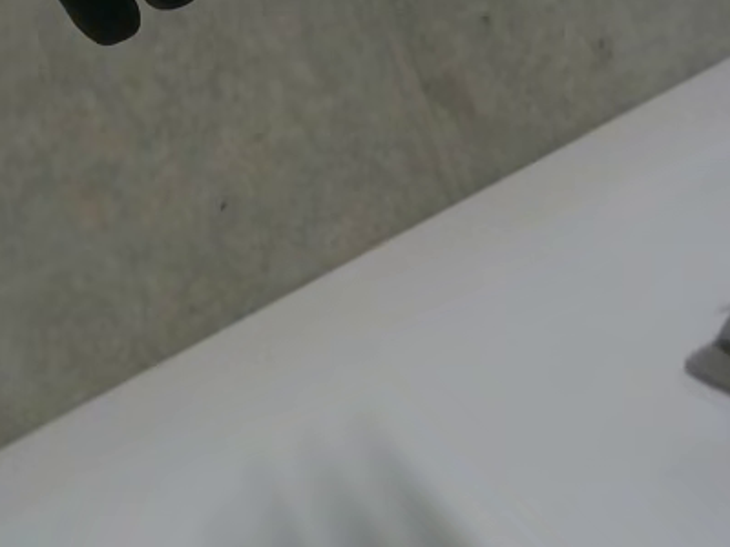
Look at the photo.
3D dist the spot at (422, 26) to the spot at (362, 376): 14.8 inches
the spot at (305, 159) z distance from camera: 26.0 inches
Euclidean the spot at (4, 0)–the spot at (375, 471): 18.9 inches
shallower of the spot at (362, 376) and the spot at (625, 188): the spot at (362, 376)
